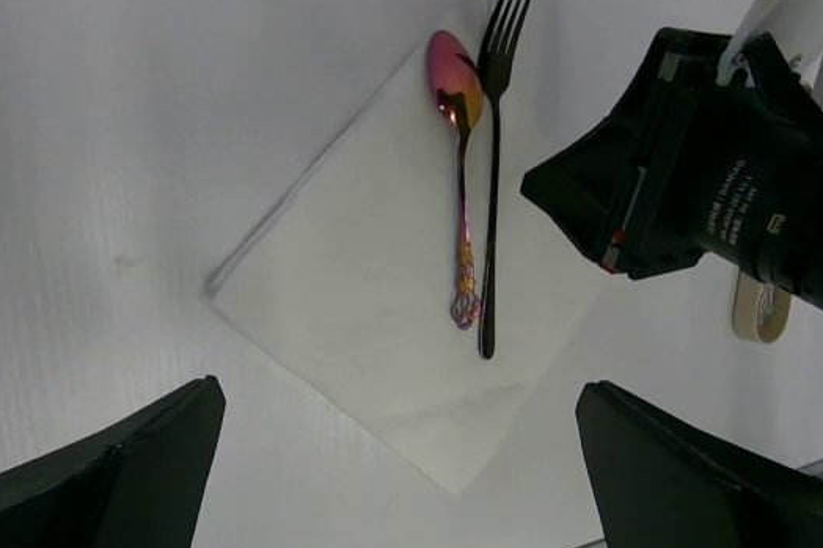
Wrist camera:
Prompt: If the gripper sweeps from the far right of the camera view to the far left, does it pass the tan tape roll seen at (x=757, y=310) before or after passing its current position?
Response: before

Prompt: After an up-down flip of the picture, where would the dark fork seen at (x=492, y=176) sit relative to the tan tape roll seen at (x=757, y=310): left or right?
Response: left

